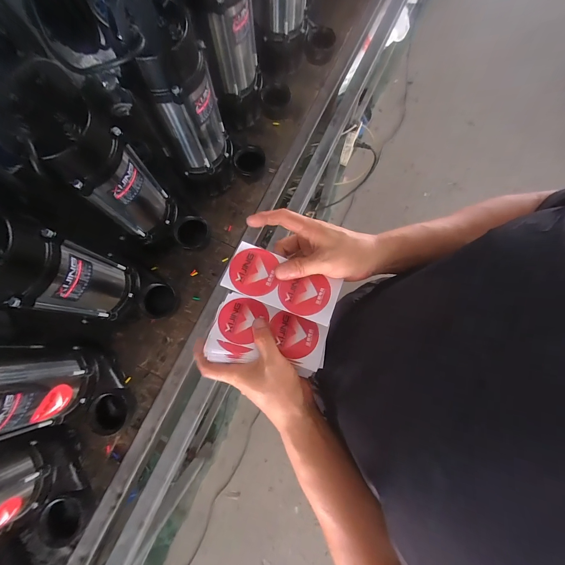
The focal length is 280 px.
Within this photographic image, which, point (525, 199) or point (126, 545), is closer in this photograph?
point (525, 199)

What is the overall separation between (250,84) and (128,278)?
51.3cm

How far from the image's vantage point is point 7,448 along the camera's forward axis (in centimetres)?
45.7

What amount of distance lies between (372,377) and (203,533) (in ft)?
5.006

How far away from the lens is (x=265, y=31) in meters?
0.670

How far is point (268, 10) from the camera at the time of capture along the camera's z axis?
2.092 ft

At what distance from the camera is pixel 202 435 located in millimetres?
1195

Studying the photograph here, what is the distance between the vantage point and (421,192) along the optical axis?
165.5cm

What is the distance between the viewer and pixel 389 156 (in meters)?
1.617

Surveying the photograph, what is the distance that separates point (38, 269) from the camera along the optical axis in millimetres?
357

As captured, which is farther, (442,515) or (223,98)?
(223,98)

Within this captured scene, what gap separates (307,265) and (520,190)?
7.714 ft

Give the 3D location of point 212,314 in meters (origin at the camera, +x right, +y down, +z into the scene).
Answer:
(-0.160, 0.074, 0.637)

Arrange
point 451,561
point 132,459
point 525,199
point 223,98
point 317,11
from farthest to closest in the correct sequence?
1. point 317,11
2. point 223,98
3. point 132,459
4. point 525,199
5. point 451,561

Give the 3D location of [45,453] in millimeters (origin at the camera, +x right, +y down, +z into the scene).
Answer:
(-420, 303, 490)

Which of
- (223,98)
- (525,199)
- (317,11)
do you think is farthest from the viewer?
(317,11)

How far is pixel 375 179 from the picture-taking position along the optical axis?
5.168ft

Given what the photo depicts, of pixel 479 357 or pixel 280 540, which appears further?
pixel 280 540

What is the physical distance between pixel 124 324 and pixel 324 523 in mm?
558

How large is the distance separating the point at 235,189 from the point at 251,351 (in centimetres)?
47.7

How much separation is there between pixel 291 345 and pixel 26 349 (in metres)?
0.454

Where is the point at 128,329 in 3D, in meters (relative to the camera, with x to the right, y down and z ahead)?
(-0.355, 0.107, 0.637)

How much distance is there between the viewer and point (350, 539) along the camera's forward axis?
11.02 inches
